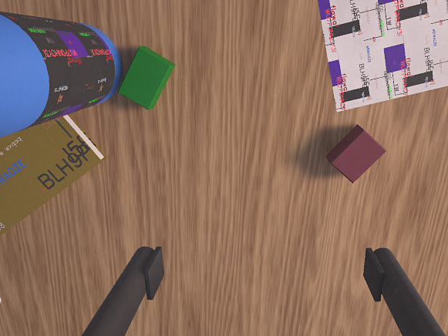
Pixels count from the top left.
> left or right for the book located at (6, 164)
left
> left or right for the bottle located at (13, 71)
left
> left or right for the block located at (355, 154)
right
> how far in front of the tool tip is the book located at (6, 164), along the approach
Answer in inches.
6.2 in
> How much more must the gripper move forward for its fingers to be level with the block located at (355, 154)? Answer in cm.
15.2 cm
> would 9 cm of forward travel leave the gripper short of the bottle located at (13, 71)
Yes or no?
no
